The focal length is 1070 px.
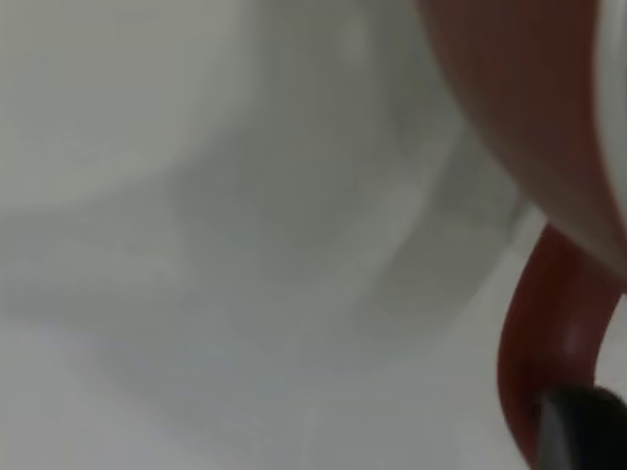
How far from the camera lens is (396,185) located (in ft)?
0.652

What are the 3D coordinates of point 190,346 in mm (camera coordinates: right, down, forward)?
(-24, 22, 213)

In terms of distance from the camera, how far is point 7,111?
0.192 meters

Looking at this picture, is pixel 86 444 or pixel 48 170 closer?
pixel 48 170

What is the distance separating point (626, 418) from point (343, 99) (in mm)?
92

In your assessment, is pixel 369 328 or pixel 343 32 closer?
pixel 343 32

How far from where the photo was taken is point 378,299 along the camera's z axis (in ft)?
0.684

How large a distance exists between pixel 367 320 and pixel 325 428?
0.087 feet

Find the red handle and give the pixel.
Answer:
[566, 314]

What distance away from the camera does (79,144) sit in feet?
0.640

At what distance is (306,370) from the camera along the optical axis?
215 mm

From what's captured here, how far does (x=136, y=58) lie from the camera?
189 millimetres

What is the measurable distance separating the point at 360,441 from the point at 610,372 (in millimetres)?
52

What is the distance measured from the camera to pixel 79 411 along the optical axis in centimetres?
21.9

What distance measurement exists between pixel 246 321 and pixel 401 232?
3.5 cm

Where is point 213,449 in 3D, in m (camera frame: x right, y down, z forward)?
(-0.021, 0.044, 0.223)

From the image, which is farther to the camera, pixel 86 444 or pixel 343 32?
pixel 86 444

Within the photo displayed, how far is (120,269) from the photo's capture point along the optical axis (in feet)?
0.674
